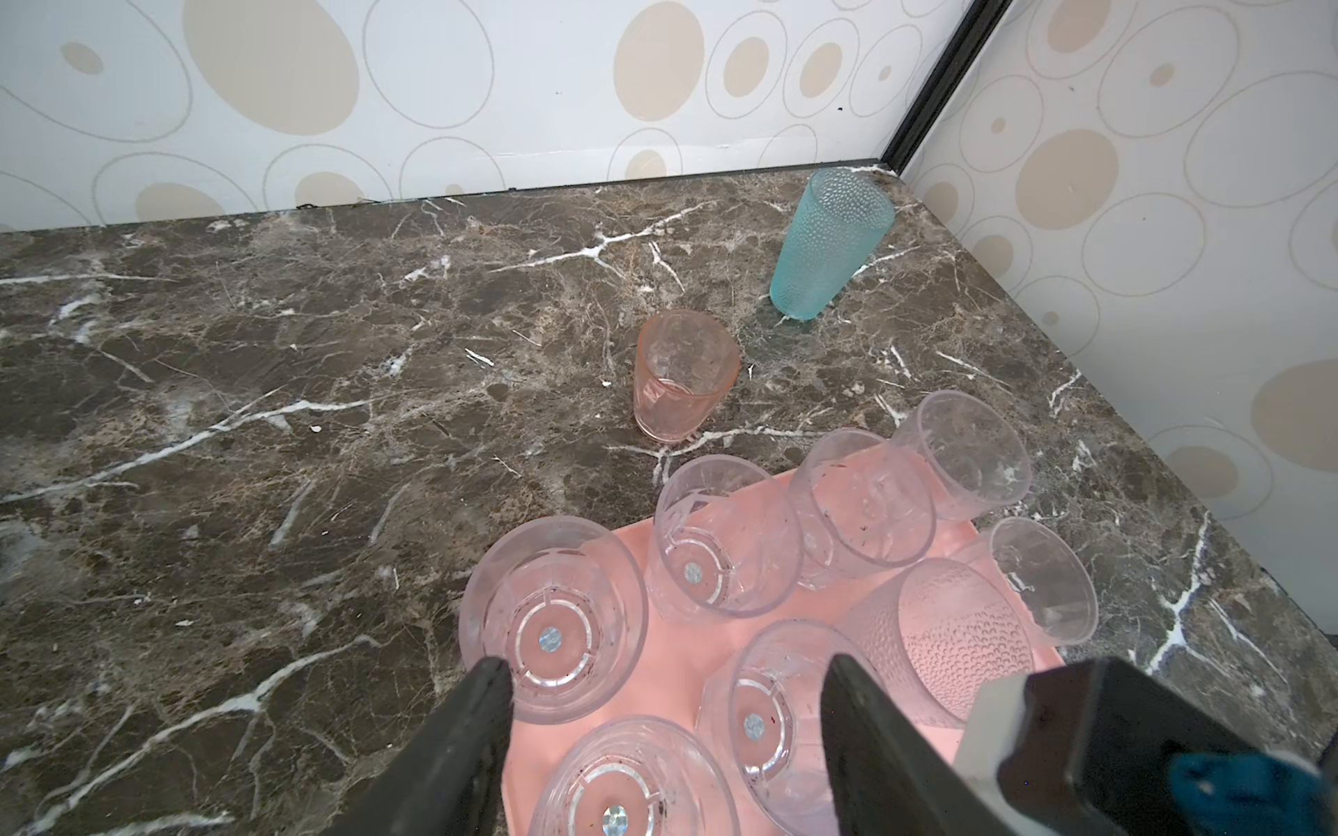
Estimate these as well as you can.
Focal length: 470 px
[INFO] the tray distance from viewpoint (millimeters): 300
[INFO] width across the teal tumbler (millimeters): 71
[INFO] depth to the teal tumbler (millimeters): 404
